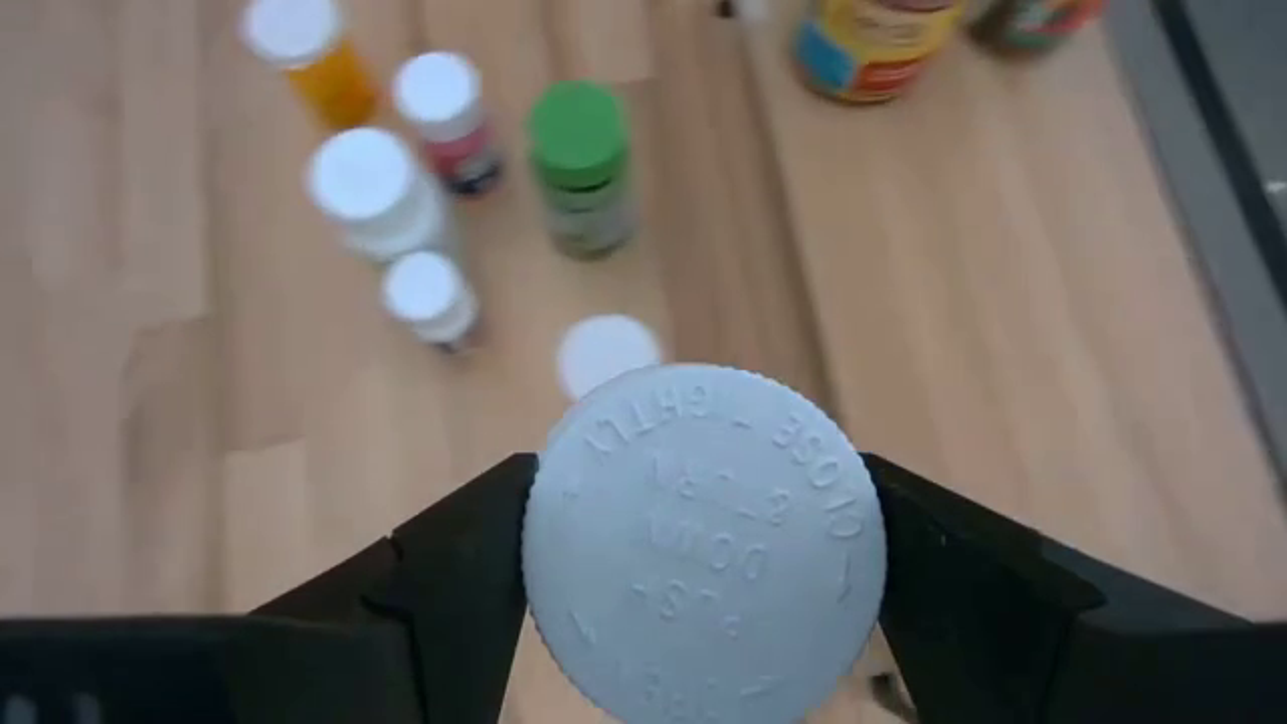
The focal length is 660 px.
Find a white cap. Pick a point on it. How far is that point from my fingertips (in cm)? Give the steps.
Where the fingertips would meet: at (703, 478), depth: about 10.9 cm
White cap: at (435, 83), depth: about 30.6 cm
Ahead = object depth - fingertip depth = 30.6 - 10.9 = 19.7 cm
Right of the fingertips: about -10.7 cm
Down from the fingertips: about -15.2 cm
Total distance = sqrt(ahead^2 + right^2 + down^2) = sqrt(19.7^2 + (-10.7)^2 + (-15.2)^2) = 27.1 cm
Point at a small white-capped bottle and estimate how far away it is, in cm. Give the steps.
Position in the image: (431, 300)
Edge pixels: (392, 264), (473, 329)
Apparent size = sqrt((473 - 392)^2 + (329 - 264)^2) = 104 px
Actual size: about 4.9 cm
Depth = focal length * actual size / apparent size = 660 * 4.9 / 104 = 31.1 cm
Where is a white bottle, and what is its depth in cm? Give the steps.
Position in the image: (373, 192)
Edge pixels: (344, 235), (423, 172)
Apparent size = sqrt((423 - 344)^2 + (235 - 172)^2) = 101 px
Actual size: about 4.3 cm
Depth = focal length * actual size / apparent size = 660 * 4.3 / 101 = 28.1 cm
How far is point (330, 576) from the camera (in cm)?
6.5
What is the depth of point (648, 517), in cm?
8.5
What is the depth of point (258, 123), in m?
0.385
